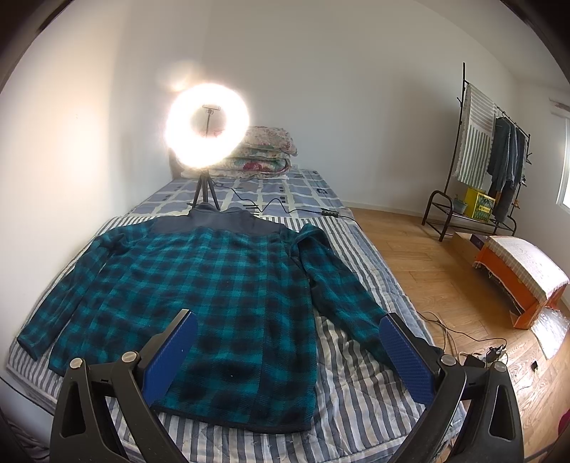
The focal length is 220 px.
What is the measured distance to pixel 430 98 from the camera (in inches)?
58.50

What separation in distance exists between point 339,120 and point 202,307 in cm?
182.3

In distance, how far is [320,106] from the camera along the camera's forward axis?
1.55 meters

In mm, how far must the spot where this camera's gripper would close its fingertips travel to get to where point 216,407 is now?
241

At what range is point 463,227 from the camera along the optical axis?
1496mm

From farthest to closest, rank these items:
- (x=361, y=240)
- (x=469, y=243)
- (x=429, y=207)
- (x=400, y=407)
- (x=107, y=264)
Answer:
(x=429, y=207)
(x=469, y=243)
(x=361, y=240)
(x=107, y=264)
(x=400, y=407)

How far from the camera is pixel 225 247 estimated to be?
2.028 ft

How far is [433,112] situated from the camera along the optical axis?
1.56 meters

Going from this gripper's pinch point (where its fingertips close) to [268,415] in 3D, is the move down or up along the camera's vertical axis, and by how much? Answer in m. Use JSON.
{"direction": "down", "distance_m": 0.204}

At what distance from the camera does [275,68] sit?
4.391 feet

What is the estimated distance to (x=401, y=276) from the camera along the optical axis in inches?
39.94

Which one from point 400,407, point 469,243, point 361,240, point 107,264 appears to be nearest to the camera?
point 400,407

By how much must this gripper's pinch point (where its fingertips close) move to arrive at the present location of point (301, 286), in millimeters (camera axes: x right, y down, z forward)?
(37, 65, 358)

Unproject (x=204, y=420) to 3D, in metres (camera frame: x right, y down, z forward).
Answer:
(-0.110, 0.246, 0.208)

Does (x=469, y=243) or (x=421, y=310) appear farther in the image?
(x=469, y=243)

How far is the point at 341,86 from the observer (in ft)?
4.79

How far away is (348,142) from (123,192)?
1.78 metres

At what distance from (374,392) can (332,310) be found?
189 mm

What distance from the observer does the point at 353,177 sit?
193.0 cm

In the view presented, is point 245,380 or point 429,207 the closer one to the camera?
point 245,380

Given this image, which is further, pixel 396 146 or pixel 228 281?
pixel 396 146

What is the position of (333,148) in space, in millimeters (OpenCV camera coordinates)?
(432, -827, 1772)

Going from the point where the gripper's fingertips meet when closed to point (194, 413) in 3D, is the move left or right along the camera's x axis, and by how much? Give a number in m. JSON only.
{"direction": "left", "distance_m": 0.127}

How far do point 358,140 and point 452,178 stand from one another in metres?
1.11

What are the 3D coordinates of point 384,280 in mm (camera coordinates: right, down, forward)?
(270, 104, 535)

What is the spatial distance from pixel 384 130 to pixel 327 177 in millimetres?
737

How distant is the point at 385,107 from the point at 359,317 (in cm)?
197.9
